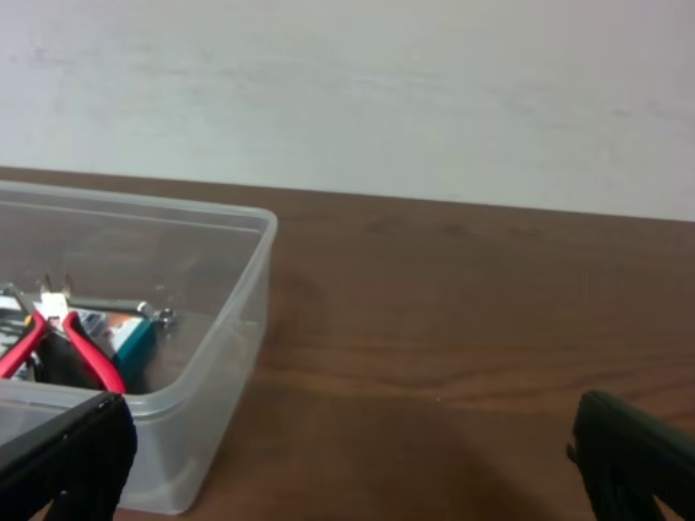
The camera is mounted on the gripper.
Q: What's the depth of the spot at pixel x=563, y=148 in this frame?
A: 570 millimetres
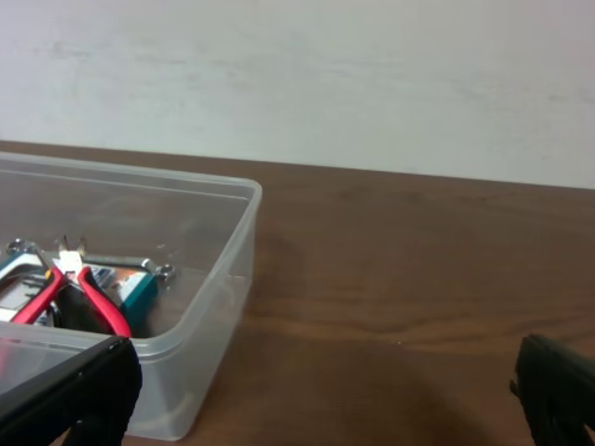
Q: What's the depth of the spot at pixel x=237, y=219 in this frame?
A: 348 millimetres
